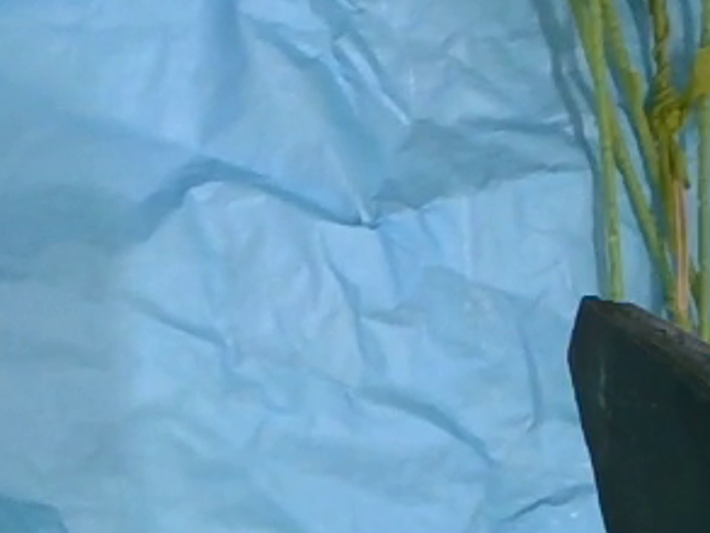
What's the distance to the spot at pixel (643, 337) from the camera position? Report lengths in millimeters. 125 millimeters
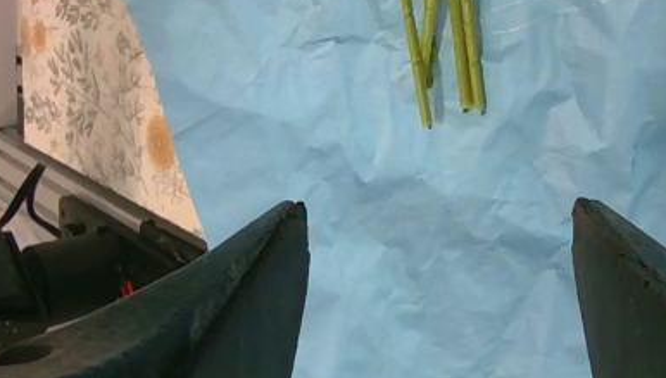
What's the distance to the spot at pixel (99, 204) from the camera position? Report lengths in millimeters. 634 millimeters
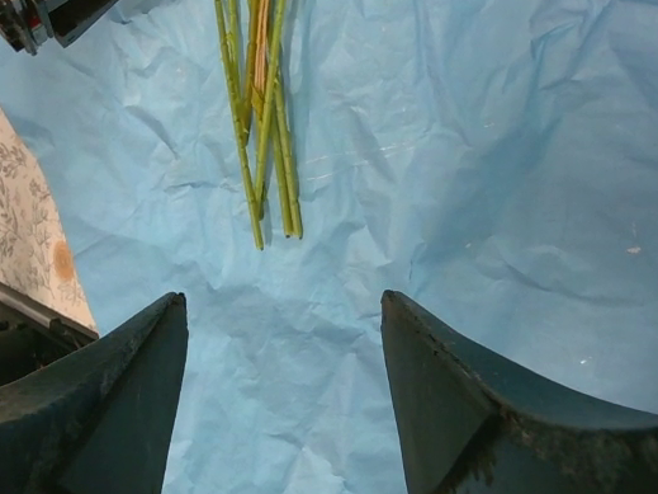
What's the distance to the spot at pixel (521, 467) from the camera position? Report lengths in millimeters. 63 millimeters
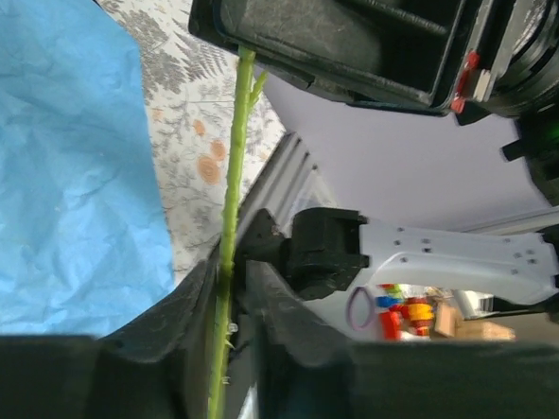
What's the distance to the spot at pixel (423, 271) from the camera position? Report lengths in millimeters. 413 millimeters
